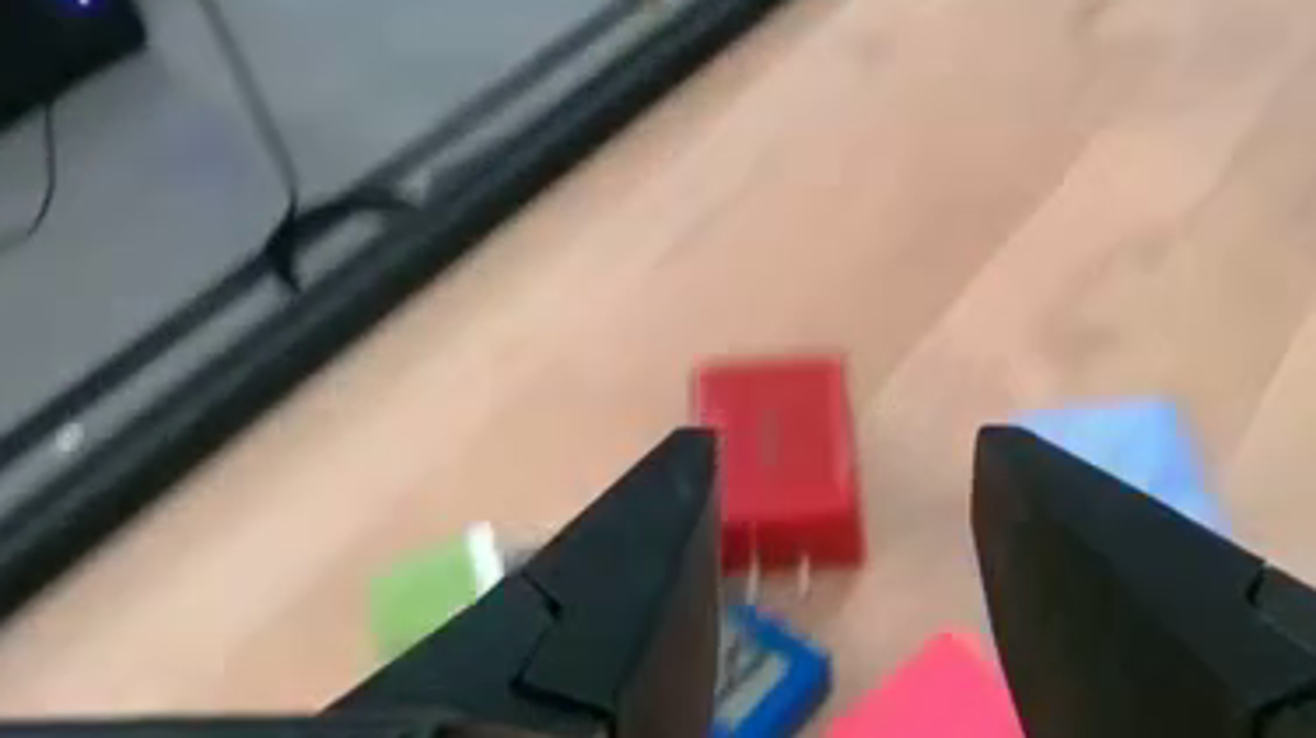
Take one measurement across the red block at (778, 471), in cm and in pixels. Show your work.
True size ≈ 5.8 cm
Edge pixels: (768, 360), (787, 565)
Size in pixels = √((787 - 768)² + (565 - 360)²) = 206 px
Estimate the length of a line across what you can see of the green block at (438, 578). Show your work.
True size ≈ 3.5 cm
Edge pixels: (373, 626), (492, 540)
Size in pixels = √((492 - 373)² + (626 - 540)²) = 147 px
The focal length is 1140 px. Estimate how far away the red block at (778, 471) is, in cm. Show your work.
Depth = focal length × true size / size in pixels = 1140 × 5.8 / 206 = 32.1 cm
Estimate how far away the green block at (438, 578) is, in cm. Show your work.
Depth = focal length × true size / size in pixels = 1140 × 3.5 / 147 = 27.1 cm
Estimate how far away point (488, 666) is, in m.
0.062
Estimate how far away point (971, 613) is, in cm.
29.3
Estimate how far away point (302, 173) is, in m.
1.919
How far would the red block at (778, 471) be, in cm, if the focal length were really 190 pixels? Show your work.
Depth = focal length × true size / size in pixels = 190 × 5.8 / 206 = 5.3 cm
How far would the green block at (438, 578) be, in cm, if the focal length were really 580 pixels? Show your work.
Depth = focal length × true size / size in pixels = 580 × 3.5 / 147 = 13.8 cm
